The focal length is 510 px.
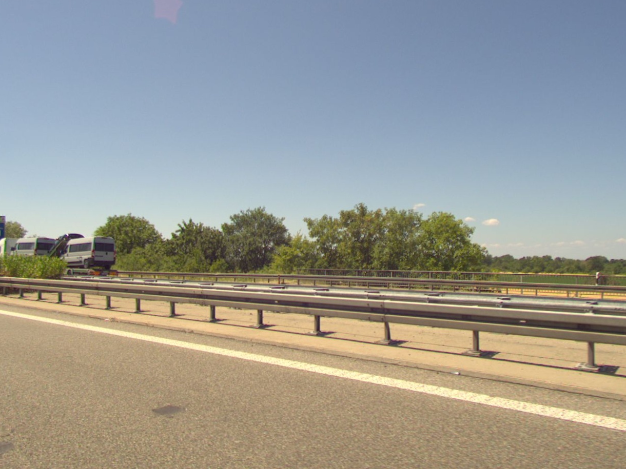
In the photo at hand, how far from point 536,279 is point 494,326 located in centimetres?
2122

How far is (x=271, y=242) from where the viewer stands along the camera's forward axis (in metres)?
47.1

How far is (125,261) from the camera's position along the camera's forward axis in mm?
38199

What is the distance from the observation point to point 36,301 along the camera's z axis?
1529 cm

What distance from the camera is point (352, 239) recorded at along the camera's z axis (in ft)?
116

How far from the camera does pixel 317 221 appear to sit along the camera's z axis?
40068 millimetres

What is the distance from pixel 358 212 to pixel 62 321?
1051 inches

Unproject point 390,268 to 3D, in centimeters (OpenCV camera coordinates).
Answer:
(491, 209, 3297)

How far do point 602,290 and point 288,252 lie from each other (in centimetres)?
2359

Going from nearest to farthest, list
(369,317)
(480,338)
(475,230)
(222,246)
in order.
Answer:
(369,317), (480,338), (475,230), (222,246)

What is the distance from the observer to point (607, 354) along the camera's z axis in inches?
272

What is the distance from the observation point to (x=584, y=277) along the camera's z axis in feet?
80.4

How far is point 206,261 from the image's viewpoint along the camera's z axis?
1866 inches

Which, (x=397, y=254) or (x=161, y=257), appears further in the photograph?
(x=161, y=257)

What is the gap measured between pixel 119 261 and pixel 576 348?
35.6 metres

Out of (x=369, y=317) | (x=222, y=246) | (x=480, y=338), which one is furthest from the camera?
(x=222, y=246)

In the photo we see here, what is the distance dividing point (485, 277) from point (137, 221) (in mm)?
45338

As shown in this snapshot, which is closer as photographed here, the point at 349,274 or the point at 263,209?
the point at 349,274

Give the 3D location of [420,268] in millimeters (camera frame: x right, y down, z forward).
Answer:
(6748, 2095, 32840)

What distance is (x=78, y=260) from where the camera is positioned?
129ft

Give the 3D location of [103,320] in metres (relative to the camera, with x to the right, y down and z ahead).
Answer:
(-4.64, 1.85, 11.00)

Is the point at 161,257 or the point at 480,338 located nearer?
the point at 480,338

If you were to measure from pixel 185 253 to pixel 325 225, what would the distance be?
16.8 meters
